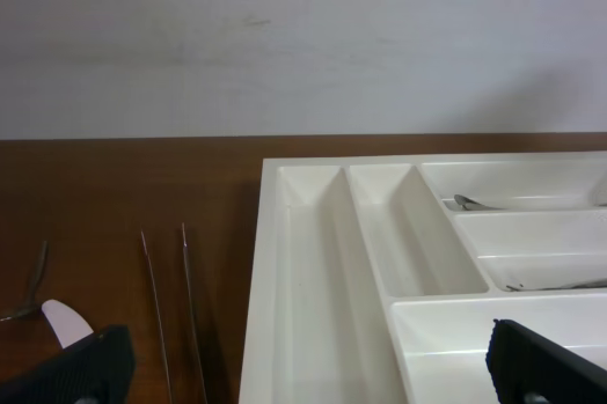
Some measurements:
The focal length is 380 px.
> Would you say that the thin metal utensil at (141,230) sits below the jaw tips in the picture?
no
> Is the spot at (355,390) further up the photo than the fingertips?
no
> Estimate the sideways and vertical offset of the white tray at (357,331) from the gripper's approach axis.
right 3.4 cm / down 14.3 cm
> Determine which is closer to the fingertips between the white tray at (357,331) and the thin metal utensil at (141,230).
white tray
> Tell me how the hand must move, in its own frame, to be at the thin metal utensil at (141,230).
left 18.3 cm / down 12.4 cm / forward 27.6 cm
